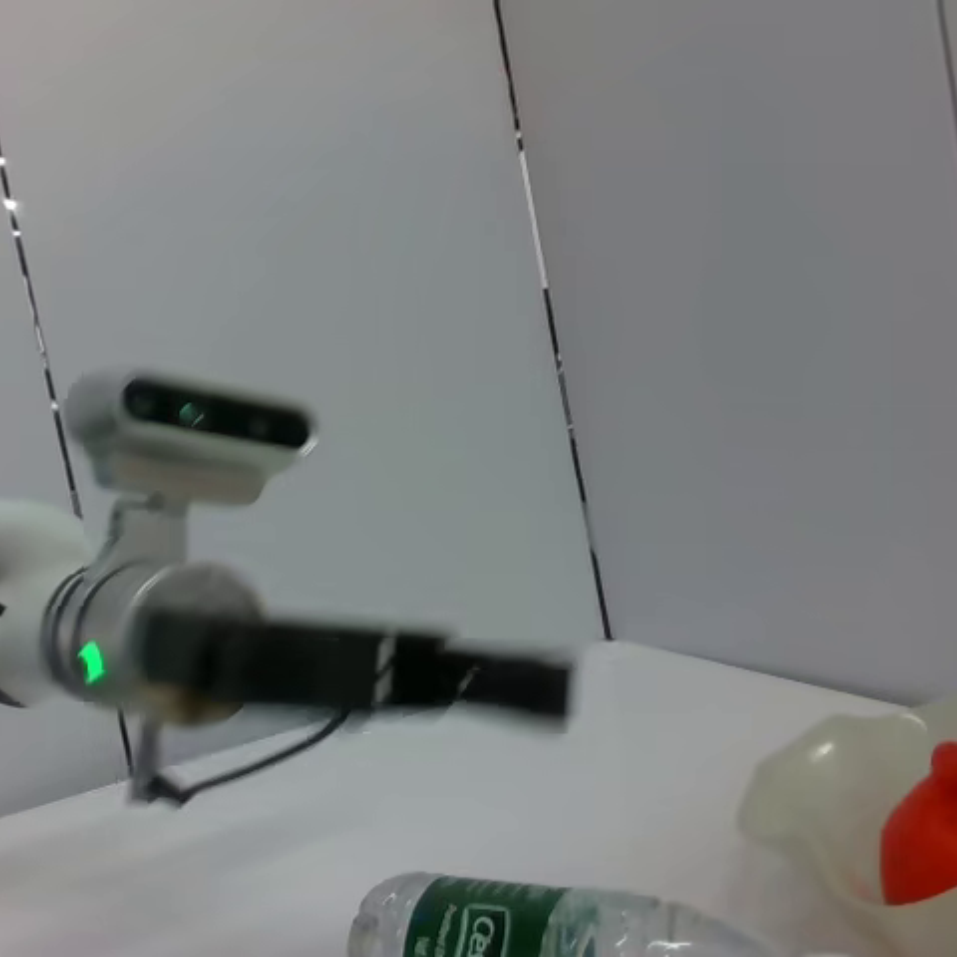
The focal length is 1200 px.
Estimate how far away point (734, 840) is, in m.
0.58
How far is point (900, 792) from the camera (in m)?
0.52
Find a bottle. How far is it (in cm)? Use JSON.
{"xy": [421, 916], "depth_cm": 43.4}
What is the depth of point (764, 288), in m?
0.76
